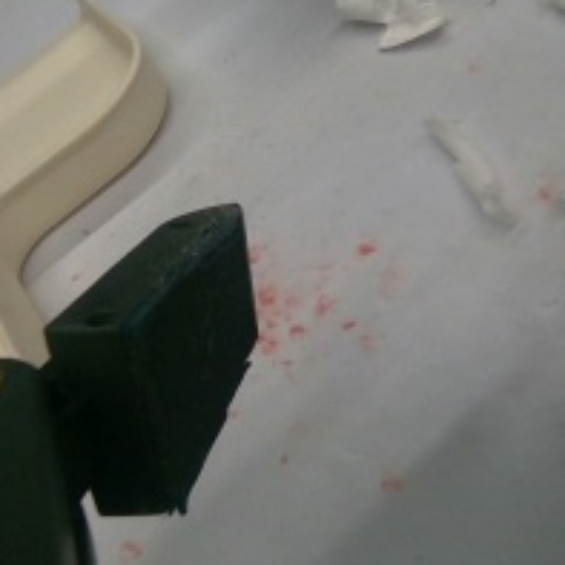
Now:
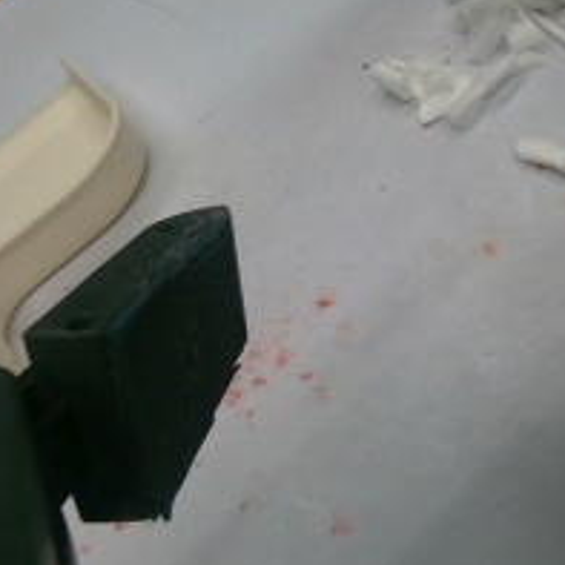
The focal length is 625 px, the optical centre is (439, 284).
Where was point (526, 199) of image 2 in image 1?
out of view
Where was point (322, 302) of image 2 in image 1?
[364, 248]
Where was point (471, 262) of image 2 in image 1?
[526, 209]
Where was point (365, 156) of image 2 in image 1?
[406, 98]
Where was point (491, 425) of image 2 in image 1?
[553, 378]
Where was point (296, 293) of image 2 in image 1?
[335, 239]
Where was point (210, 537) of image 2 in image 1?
[249, 490]
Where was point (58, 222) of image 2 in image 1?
[77, 159]
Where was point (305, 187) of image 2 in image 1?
[341, 129]
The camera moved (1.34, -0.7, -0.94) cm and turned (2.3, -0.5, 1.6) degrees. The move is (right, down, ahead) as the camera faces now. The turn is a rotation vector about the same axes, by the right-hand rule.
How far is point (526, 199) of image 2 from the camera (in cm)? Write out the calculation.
In image 1: out of view, so can't triangulate
Depth ≈ 16.5 cm
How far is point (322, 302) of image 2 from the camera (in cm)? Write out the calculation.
In image 1: (364, 248)
Lens distortion: small
Without the rotation = (364, 248) rotated by (-2.3, 0.5, -1.6) degrees = (369, 275)
Disparity in x = 369 − 322 = 47 px
Pixels from centre = 369 − 439 = -70 px
Depth = (focal length × move right − pixels from centre × move ahead) / disparity = (625 × 1.34 − (-70) × (-0.94)) / 47 = (837.5 − 65.8) / 47 = 771.7 / 47 = 16.4 cm
